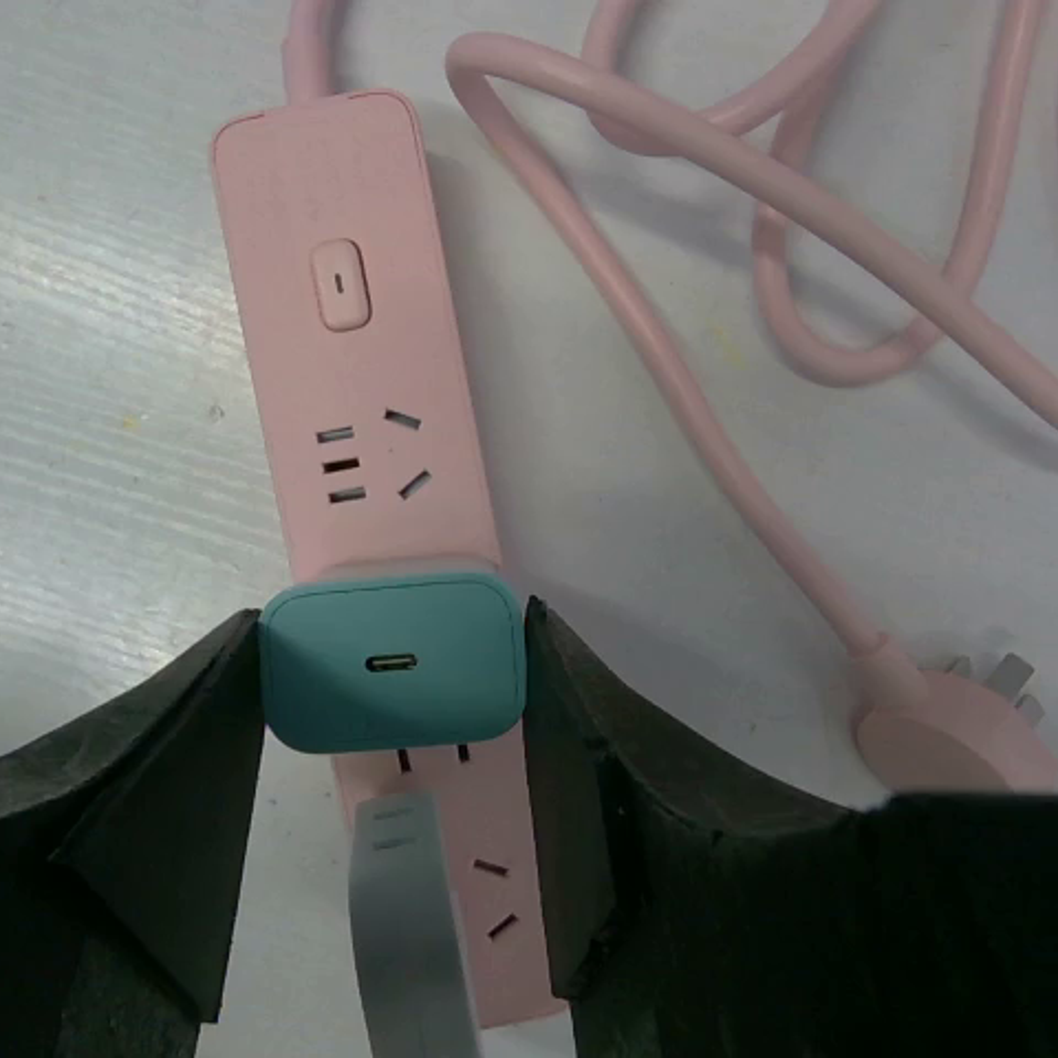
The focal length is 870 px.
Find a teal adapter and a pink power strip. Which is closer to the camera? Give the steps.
Teal adapter: pixel (384, 662), depth ≈ 13.8 cm
Pink power strip: pixel (325, 177), depth ≈ 16.7 cm
Comparison: 13.8 < 16.7
Answer: teal adapter
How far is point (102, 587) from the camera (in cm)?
20.3
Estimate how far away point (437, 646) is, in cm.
13.7
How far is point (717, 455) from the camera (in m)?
0.19
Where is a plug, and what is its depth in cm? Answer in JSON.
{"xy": [946, 728], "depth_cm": 17.8}
